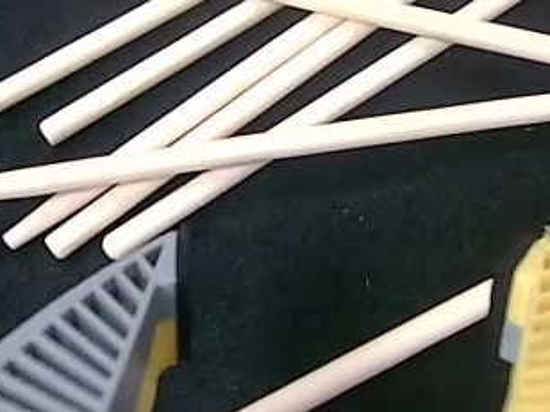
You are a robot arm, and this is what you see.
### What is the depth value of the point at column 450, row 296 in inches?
around 6.6 inches

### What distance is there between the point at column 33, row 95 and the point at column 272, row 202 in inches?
around 2.3 inches

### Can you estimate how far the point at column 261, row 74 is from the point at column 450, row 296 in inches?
around 2.4 inches

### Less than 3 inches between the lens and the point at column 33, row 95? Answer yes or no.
no

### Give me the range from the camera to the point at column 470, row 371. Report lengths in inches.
around 6.5 inches

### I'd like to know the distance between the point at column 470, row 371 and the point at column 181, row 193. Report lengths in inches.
around 2.7 inches

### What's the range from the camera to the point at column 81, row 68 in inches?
around 7.0 inches

